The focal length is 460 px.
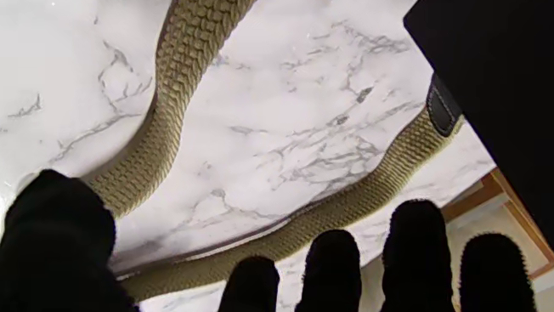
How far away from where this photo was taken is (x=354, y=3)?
225mm

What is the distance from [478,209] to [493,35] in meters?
0.466

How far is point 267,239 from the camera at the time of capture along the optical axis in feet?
1.413

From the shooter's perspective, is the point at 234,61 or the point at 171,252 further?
the point at 171,252

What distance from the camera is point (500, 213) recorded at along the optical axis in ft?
1.947

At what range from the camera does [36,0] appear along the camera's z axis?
17.1 centimetres

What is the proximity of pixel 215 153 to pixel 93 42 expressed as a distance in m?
0.111

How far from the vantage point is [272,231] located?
1.412 feet

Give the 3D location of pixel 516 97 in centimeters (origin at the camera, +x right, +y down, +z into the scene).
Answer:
(10.3, -2.5, 19.6)

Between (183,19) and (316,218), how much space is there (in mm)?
269

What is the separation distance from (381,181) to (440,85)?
0.396 feet

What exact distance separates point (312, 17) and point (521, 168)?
11.7 centimetres

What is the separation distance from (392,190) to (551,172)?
0.228m

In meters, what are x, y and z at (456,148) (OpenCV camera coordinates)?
(0.168, -0.007, 0.424)

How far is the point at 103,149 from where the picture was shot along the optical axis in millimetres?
249

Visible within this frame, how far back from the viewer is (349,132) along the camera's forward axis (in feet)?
1.069

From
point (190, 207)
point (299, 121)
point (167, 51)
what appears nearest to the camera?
point (167, 51)

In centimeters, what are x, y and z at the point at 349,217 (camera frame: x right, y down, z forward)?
(6.7, 5.7, 42.1)

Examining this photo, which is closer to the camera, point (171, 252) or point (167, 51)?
point (167, 51)

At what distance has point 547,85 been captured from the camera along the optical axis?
18.5 cm

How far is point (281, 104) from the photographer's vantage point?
0.896 ft

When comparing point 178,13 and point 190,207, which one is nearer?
point 178,13

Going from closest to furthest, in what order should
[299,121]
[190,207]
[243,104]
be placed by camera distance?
[243,104] < [299,121] < [190,207]
